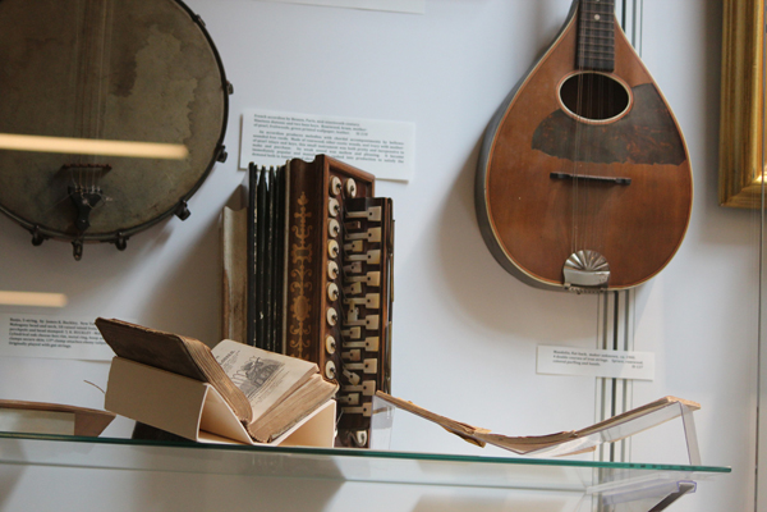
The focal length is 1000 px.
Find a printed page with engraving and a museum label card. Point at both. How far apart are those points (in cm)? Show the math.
Printed page with engraving: pixel (262, 373), depth ≈ 89.4 cm
Museum label card: pixel (330, 141), depth ≈ 117.4 cm
Gap across the image ≈ 24.4 cm
Depth gap = 117.4 - 89.4 = 28.0 cm
Total distance = sqrt(gap across the image^2 + depth gap^2) = sqrt(24.4^2 + 28.0^2) = 37.1 cm
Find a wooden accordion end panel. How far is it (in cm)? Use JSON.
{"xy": [324, 278], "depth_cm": 101.2}
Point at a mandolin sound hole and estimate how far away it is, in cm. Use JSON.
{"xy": [595, 96], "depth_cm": 117.1}
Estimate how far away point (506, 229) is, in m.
1.13
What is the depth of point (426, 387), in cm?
116.0
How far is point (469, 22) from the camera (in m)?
1.22
